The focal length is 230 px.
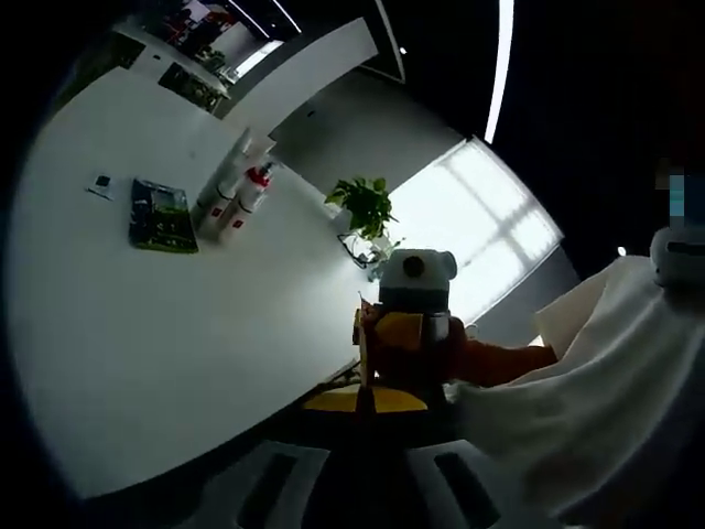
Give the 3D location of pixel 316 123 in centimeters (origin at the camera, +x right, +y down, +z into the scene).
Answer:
(-68.9, -228.6, 286.8)

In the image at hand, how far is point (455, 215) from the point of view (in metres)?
2.47

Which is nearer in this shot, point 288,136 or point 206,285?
point 206,285

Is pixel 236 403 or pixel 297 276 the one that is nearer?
pixel 236 403

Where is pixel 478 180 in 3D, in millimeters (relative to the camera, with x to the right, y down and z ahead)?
(1395, -1179, 2387)

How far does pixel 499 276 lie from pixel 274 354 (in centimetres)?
263.2

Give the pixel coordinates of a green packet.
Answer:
(162, 217)

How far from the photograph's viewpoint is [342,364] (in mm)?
430

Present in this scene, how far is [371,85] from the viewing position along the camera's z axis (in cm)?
268.9

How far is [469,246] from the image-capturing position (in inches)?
95.50

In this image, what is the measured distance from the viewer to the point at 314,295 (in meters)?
0.53

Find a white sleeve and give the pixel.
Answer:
[595,375]

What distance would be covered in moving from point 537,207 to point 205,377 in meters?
3.20

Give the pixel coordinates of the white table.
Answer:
[165,353]

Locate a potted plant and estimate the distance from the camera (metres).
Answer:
[364, 206], 1.170 metres

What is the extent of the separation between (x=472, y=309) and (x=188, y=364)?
8.678ft

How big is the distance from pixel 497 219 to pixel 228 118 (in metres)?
3.33

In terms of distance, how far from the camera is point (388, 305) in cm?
25.1

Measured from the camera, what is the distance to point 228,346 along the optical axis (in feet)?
0.79

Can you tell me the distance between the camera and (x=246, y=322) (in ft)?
0.97

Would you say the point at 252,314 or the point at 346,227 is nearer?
the point at 252,314

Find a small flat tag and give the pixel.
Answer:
[101,184]
